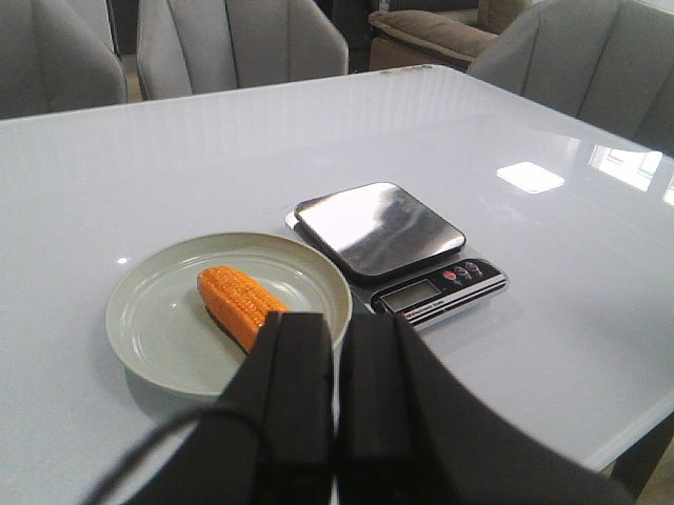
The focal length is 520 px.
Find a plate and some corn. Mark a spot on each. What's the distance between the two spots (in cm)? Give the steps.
Plate: at (164, 336), depth ≈ 42.1 cm
Corn: at (239, 304), depth ≈ 40.7 cm
Gap across the image ≈ 6.9 cm
Depth gap = 42.1 - 40.7 = 1.4 cm
Distance = √(gap across the image² + depth gap²) = √(6.9² + 1.4²) = 7.0 cm
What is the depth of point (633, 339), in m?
0.471
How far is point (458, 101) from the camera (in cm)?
97.6
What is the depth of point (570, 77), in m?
1.119
